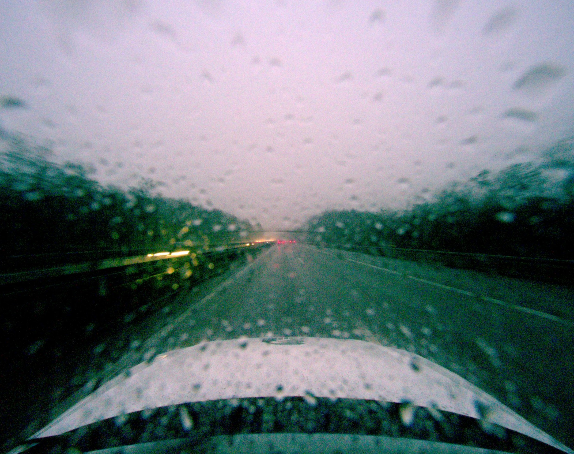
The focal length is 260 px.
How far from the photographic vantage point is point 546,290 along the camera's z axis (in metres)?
7.66

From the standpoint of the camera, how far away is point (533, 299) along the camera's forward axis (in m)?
6.48

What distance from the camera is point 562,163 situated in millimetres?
47799

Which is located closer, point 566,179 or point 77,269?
point 77,269

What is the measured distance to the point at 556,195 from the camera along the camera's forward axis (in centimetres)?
3158

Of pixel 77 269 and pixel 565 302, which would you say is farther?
pixel 565 302

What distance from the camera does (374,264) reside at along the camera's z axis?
49.4 ft

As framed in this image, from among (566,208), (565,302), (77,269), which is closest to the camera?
(77,269)

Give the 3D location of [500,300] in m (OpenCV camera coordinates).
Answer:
(5.09, 1.75, 6.31)

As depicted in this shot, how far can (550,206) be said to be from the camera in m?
31.1

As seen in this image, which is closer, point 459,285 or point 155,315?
point 155,315

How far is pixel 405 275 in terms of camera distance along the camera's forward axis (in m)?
11.0

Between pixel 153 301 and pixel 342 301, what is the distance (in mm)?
4587

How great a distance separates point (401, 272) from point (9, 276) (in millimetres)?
12345

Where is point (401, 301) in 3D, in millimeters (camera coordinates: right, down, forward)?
(2773, 1791, 6354)

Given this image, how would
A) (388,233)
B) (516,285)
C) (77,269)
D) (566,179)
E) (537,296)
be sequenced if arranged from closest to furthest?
(77,269) → (537,296) → (516,285) → (388,233) → (566,179)

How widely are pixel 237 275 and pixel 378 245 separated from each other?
16.0 meters

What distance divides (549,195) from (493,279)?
3313 cm

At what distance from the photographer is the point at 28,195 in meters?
35.5

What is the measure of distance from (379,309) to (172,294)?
539 centimetres

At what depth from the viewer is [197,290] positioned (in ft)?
25.9

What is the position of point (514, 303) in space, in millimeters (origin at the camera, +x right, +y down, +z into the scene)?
(5219, 1738, 6053)

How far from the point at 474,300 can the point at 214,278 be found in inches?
348
